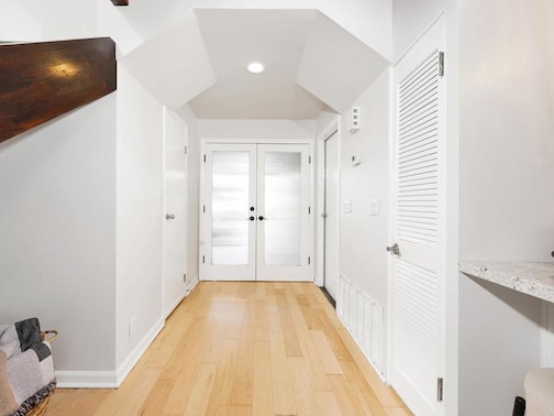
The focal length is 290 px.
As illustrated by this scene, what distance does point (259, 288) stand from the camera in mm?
3767

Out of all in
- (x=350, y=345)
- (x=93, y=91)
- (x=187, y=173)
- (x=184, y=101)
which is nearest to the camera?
(x=93, y=91)

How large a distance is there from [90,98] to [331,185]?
8.90ft

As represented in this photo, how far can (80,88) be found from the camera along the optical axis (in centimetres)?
149

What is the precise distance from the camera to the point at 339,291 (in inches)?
111

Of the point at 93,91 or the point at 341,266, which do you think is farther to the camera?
the point at 341,266

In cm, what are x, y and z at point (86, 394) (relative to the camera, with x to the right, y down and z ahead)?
(-110, 107, 159)

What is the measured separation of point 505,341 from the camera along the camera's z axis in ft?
4.10

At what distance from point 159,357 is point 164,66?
6.85 feet

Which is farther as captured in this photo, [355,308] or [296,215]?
[296,215]

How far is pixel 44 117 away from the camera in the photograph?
1.33 m

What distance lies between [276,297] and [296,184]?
5.29 feet

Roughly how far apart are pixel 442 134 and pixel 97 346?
2.15 meters

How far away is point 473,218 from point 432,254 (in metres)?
0.27

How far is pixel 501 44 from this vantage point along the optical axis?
4.12 ft

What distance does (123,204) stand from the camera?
178 centimetres

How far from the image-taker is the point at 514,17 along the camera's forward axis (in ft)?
4.15

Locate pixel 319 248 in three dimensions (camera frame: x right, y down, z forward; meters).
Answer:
(0.56, 0.55, 4.04)

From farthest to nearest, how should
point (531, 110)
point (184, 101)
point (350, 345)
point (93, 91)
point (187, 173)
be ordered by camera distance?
1. point (187, 173)
2. point (184, 101)
3. point (350, 345)
4. point (93, 91)
5. point (531, 110)

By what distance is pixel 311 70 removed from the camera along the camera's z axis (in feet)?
8.15

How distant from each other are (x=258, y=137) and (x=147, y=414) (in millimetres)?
3387

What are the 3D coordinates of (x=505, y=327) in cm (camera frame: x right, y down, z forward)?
(91, 48, 125)
